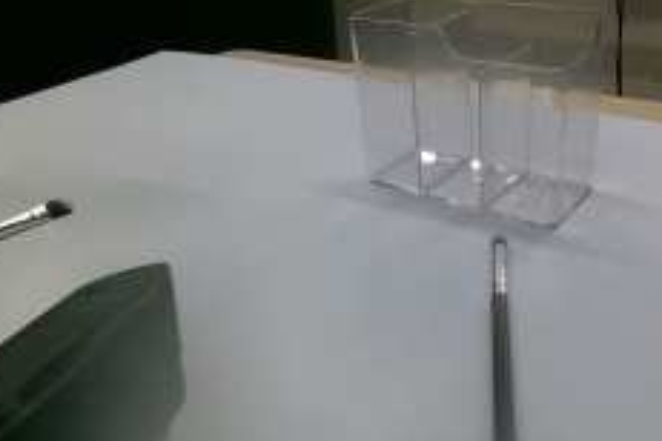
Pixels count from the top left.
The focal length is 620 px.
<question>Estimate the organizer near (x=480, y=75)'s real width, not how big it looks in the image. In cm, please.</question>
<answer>13.1</answer>
